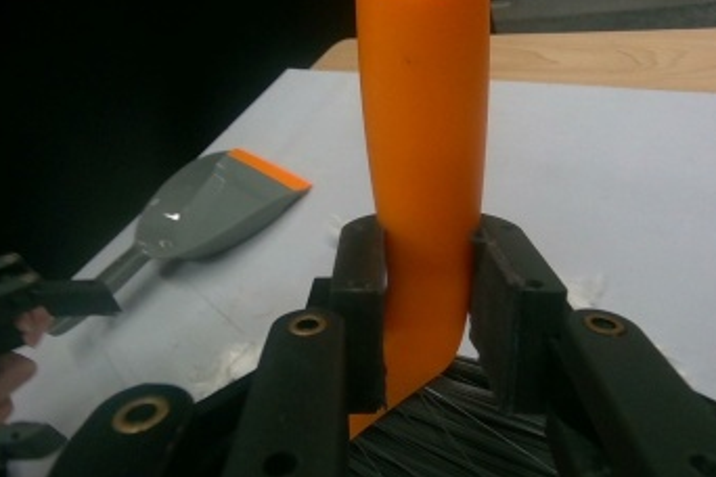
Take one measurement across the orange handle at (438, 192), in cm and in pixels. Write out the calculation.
Physical span ≈ 2.2 cm
Edge pixels: (373, 192), (480, 192)
Span in pixels = 480 − 373 = 107 px
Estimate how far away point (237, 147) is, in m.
0.549
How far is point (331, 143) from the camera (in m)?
0.461
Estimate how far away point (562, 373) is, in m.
0.073
